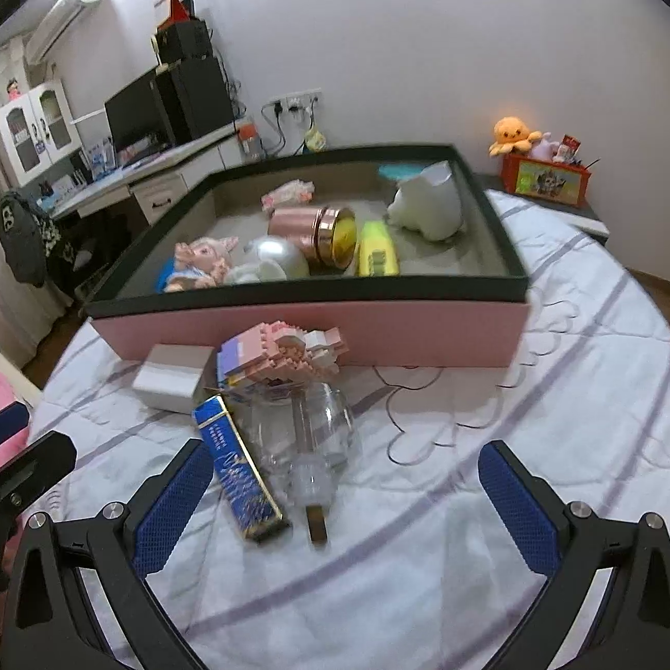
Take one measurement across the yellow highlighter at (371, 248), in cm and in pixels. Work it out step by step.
Actual span: about 2.4 cm
Opposite edges: (358, 248), (394, 248)
Span in the image = 394 - 358 = 36 px
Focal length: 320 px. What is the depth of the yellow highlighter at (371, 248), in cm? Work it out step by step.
Distance = focal length * actual span / span in the image = 320 * 2.4 / 36 = 21.3 cm
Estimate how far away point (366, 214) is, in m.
0.278
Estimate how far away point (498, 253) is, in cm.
15.6
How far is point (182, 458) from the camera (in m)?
0.090
